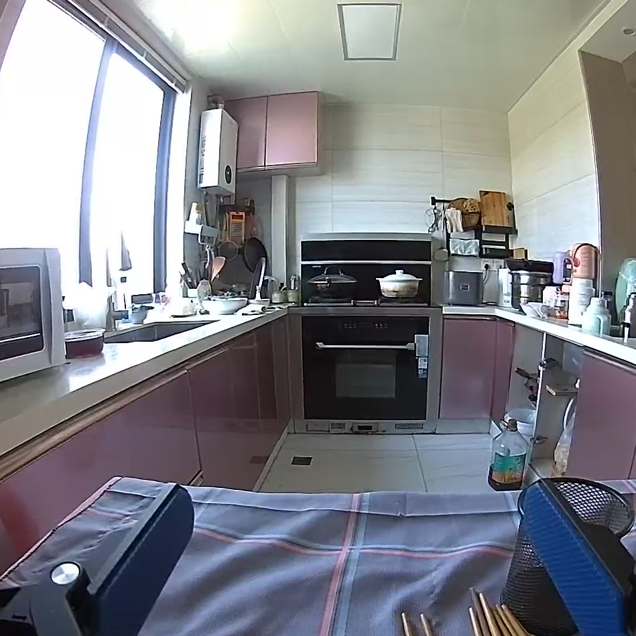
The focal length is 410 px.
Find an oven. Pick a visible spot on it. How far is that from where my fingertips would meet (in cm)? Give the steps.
Where the fingertips would meet: at (357, 476), depth ~ 13.1 cm
Oven: at (371, 366), depth ~ 245.5 cm
Forward = object depth - fingertip depth = 245.5 - 13.1 = 232.4 cm
Right of the fingertips ~ 7.8 cm
Down from the fingertips ~ -4.8 cm
Straight-line distance = sqrt(forward**2 + right**2 + down**2) = sqrt(232.4**2 + 7.8**2 + (-4.8)**2) = 232.6 cm
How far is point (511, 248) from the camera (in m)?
2.743
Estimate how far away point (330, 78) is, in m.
2.160
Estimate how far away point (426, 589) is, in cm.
29.2
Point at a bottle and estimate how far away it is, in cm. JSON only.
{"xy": [509, 448], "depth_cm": 178.6}
